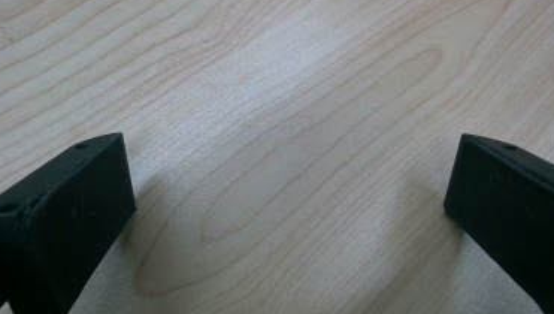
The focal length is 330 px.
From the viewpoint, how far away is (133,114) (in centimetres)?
10.5

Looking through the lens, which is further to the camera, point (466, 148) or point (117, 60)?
point (117, 60)

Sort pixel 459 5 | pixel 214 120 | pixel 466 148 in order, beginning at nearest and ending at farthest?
1. pixel 466 148
2. pixel 214 120
3. pixel 459 5

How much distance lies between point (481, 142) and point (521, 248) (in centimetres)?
2.4

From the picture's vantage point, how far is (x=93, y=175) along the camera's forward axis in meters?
0.07

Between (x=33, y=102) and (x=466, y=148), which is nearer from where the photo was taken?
(x=466, y=148)

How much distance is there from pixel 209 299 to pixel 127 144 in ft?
0.18

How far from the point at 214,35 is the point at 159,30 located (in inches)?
0.81

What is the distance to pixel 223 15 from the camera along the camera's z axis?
0.12 meters

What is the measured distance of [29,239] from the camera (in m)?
0.05

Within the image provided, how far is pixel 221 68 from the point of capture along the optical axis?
113 mm

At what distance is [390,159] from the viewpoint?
0.10 metres

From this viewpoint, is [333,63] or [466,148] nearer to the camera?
[466,148]

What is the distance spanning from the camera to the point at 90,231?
0.07 meters

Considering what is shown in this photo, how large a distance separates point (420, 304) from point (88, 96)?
12.0 centimetres

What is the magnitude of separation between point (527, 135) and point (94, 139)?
129 mm

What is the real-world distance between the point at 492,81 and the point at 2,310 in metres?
0.16

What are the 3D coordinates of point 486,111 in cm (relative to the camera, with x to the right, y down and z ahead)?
(7.0, -1.5, 11.0)

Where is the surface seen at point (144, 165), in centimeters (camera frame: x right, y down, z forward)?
(-4.1, 0.3, 9.9)

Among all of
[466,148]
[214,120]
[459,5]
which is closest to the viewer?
[466,148]

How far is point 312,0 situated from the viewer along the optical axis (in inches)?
4.96

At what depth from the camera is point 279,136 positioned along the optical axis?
104 mm

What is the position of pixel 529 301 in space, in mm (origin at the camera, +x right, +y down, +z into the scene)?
(68, 39, 88)
